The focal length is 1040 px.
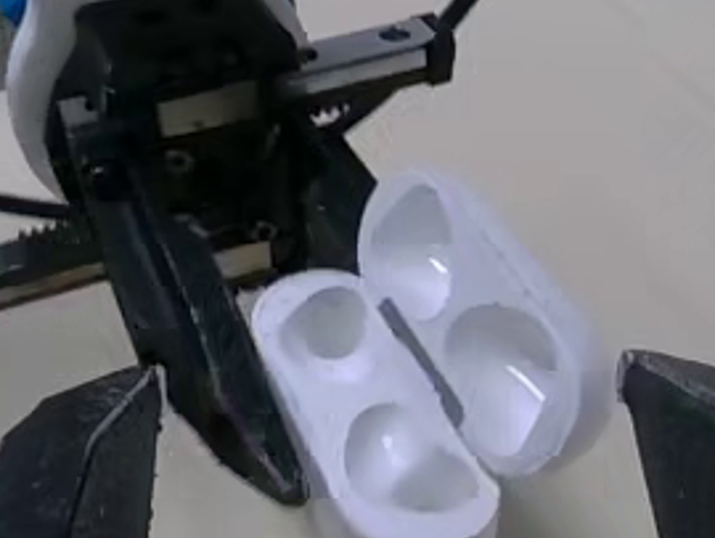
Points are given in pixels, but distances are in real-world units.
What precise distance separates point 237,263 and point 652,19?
303 mm

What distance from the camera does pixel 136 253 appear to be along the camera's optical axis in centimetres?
17.1

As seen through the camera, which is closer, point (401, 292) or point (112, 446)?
point (112, 446)

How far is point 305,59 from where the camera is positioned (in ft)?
0.658

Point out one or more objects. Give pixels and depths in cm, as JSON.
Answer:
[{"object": "case", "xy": [427, 382], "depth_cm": 13.2}]

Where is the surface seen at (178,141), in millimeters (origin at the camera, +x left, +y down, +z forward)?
(34, -24, 193)

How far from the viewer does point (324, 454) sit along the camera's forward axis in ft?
0.408

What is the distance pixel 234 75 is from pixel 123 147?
0.080 feet

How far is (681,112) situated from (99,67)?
27.5 cm

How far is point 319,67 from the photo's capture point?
19.9 cm

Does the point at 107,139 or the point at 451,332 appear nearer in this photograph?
the point at 451,332

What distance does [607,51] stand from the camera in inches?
17.16

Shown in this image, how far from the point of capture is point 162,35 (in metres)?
0.191

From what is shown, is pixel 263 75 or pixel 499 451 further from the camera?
pixel 263 75

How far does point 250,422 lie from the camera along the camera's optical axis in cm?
13.7

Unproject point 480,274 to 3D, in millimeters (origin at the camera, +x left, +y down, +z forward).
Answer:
(-16, 1, 133)

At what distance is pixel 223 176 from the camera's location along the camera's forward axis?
0.203m

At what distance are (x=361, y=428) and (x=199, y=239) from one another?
0.184 ft
